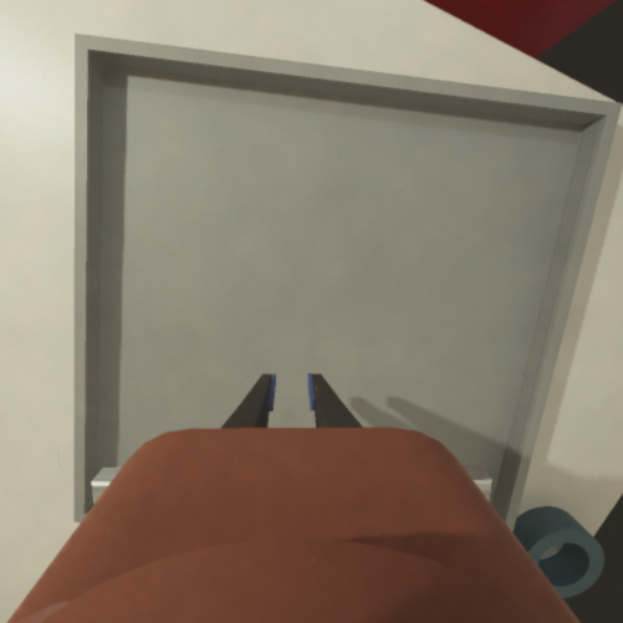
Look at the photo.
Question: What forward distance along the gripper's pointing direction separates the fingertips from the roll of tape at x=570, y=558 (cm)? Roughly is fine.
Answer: About 4 cm along the axis.

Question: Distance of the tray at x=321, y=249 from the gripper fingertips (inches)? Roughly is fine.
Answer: About 3 in from the tray at x=321, y=249.

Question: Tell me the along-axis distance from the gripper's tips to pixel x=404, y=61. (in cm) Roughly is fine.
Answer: Close to 5 cm.

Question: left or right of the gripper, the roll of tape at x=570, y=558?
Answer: right

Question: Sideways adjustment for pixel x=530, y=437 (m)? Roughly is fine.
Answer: About 0.14 m to the right.

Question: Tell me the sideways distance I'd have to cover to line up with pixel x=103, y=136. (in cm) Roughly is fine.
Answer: About 10 cm to the left.

